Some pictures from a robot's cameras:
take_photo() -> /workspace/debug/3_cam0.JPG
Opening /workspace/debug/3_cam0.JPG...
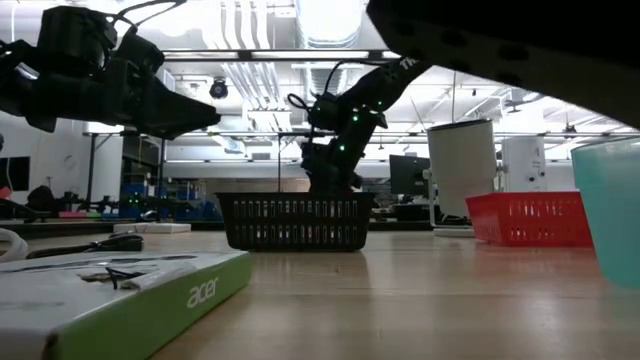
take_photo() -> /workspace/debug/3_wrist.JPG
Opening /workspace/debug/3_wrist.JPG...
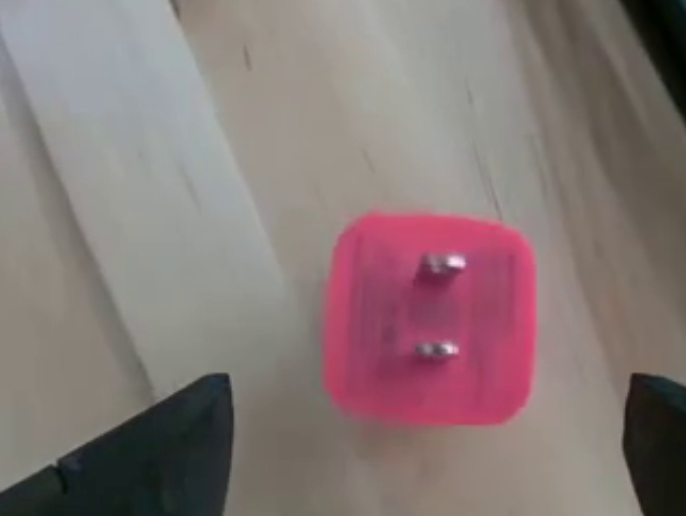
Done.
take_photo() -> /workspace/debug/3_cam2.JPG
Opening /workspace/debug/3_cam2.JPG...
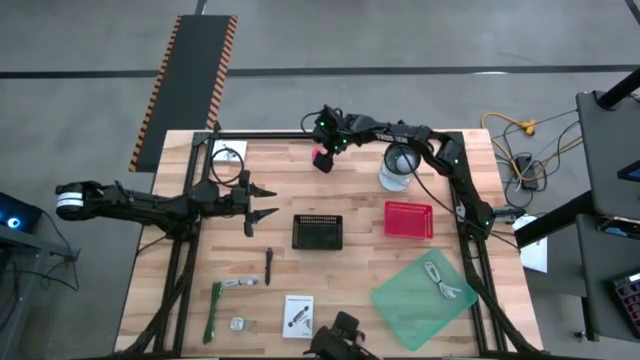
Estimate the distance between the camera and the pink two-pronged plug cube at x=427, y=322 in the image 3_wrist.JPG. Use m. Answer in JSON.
{"value_m": 0.112}
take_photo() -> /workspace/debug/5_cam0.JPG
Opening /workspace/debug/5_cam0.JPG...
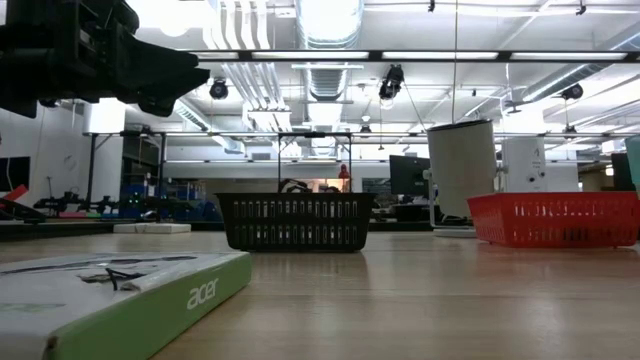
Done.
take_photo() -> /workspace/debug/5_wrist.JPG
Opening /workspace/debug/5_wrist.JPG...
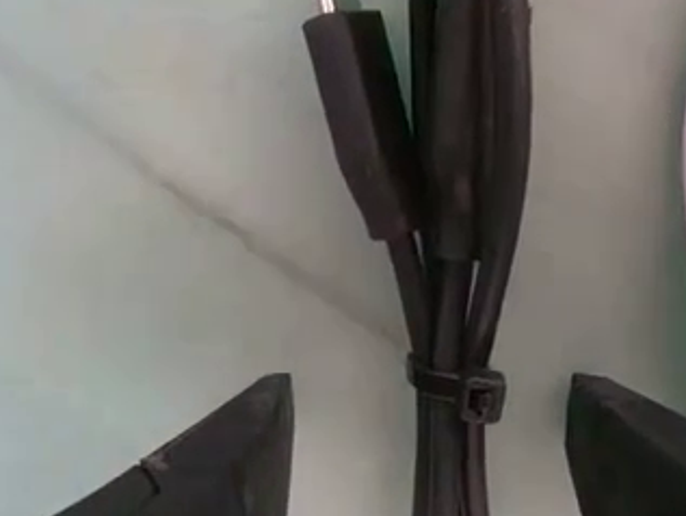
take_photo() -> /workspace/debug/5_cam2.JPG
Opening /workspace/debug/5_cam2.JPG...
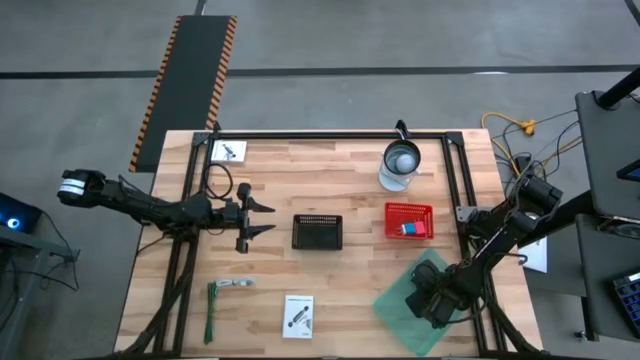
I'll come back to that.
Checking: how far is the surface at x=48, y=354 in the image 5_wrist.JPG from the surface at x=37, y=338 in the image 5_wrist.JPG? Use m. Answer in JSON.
{"value_m": 0.003}
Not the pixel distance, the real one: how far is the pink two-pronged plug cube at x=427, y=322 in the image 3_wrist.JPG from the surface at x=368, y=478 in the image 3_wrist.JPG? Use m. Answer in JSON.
{"value_m": 0.049}
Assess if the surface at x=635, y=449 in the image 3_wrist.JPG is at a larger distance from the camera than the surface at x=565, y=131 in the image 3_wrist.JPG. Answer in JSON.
{"value": false}
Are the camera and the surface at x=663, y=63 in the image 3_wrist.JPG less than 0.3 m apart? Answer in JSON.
{"value": true}
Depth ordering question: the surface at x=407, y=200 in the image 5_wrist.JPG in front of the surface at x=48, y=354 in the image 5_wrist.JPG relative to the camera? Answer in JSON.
{"value": true}
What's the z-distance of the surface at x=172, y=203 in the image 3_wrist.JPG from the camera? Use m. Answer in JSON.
{"value_m": 0.159}
